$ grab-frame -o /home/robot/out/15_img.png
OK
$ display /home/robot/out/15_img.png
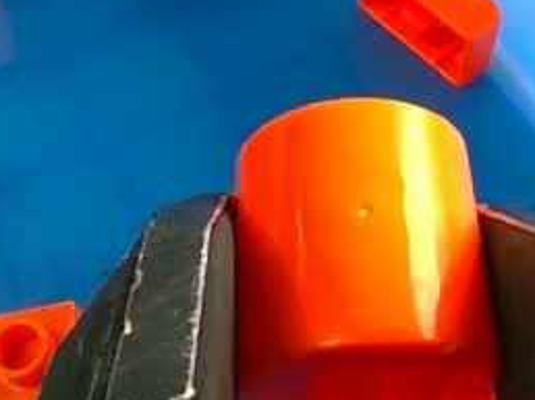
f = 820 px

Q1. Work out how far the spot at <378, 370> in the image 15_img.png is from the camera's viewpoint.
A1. Roughly 3.6 inches.

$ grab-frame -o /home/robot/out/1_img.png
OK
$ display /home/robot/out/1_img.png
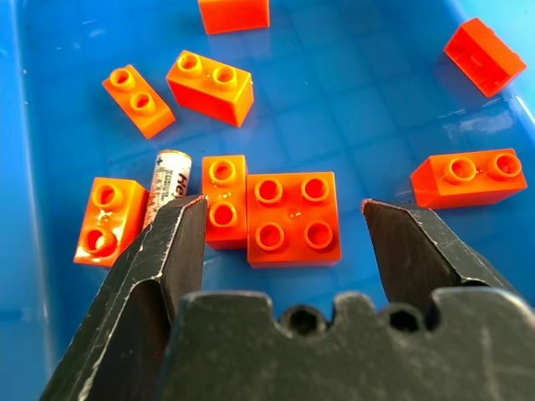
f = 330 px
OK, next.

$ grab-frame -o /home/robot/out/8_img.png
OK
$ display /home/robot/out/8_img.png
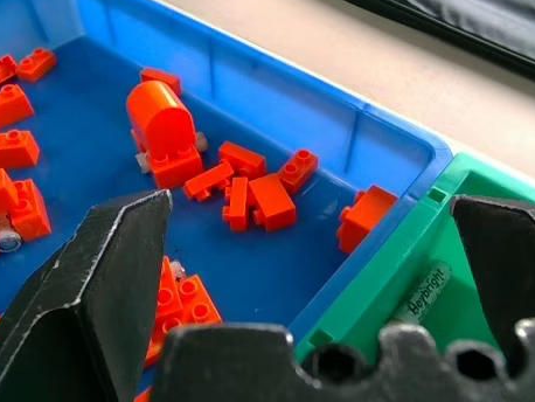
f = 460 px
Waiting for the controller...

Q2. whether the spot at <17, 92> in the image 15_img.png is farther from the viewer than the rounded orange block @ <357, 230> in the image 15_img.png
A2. Yes.

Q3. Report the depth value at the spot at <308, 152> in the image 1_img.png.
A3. Roughly 5.4 inches.

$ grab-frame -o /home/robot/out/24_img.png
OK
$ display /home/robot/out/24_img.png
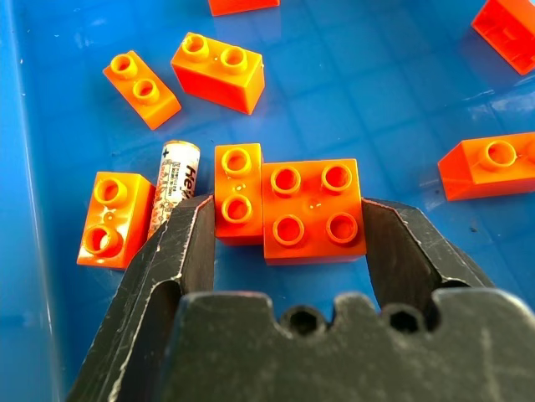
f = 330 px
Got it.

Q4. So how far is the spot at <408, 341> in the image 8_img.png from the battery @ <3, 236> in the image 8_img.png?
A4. Roughly 10.0 inches.

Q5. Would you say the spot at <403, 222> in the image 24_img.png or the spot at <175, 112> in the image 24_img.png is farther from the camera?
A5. The spot at <175, 112> in the image 24_img.png.

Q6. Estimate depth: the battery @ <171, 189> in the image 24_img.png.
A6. Roughly 4.3 inches.

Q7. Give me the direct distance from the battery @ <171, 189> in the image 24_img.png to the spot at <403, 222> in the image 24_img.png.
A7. Roughly 2.8 inches.

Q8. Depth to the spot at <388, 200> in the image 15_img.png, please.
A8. Roughly 3.7 inches.

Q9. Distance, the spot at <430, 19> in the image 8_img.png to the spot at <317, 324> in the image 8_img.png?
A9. Roughly 12.6 inches.

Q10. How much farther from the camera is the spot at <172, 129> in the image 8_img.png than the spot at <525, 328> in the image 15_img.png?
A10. 7.2 inches.

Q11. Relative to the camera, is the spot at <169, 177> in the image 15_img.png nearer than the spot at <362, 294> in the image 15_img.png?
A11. No.

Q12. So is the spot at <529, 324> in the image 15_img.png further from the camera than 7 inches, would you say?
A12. No.

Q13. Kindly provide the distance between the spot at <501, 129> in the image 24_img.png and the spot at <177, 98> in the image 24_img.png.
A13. Roughly 5.0 inches.

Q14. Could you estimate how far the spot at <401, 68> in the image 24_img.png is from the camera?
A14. Roughly 5.3 inches.

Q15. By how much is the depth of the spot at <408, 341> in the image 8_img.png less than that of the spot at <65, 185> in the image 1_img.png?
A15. 3.1 inches.

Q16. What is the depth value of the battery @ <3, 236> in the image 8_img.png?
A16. Roughly 9.9 inches.

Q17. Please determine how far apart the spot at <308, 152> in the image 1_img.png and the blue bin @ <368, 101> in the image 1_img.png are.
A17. Roughly 1.5 inches.

